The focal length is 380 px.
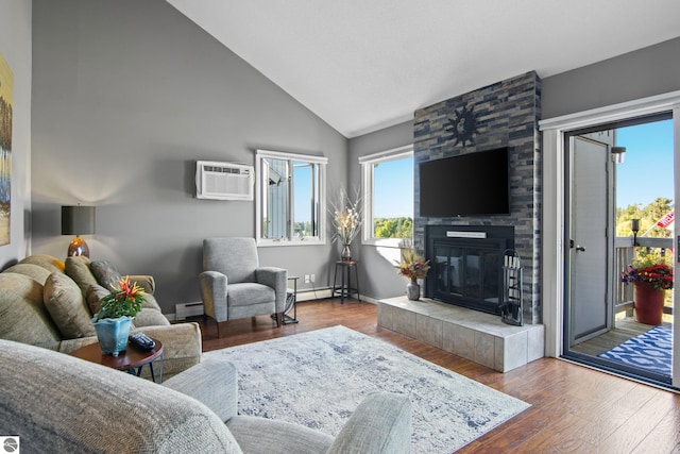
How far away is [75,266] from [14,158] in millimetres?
969

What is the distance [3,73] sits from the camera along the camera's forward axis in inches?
94.3

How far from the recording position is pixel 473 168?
12.5 ft

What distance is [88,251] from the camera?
3836mm

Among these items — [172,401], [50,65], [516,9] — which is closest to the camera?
[172,401]

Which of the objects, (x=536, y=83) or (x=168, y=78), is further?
(x=168, y=78)

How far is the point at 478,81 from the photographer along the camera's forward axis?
146 inches

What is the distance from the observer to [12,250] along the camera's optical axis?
112 inches

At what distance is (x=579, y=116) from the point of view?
3.09 m

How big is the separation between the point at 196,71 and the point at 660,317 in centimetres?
550

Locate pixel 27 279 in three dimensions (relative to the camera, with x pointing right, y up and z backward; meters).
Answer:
(-1.71, -0.29, -2.08)

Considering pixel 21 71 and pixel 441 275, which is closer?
pixel 21 71

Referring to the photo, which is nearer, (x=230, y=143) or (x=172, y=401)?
(x=172, y=401)

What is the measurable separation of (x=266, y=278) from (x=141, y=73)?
2.71 meters

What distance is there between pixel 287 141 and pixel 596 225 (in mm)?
3791

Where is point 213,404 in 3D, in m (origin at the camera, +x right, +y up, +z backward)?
(-0.45, -0.63, -1.35)

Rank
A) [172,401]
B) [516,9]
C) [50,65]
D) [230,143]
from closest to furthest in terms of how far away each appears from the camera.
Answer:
[172,401], [516,9], [50,65], [230,143]

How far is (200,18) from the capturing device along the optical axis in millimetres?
4516

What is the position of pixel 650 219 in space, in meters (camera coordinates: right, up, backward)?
(2.55, 0.06, -3.11)

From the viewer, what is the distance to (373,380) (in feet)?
9.18

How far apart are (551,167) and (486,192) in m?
0.60

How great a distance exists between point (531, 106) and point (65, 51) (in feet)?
15.2

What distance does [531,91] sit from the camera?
11.0 feet
